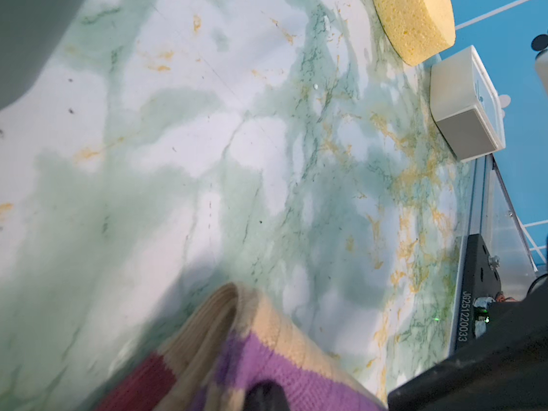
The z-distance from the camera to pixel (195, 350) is 0.092 m.
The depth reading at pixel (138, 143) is 0.103 m.
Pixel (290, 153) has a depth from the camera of 0.158 m.
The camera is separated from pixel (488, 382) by 0.106 m.
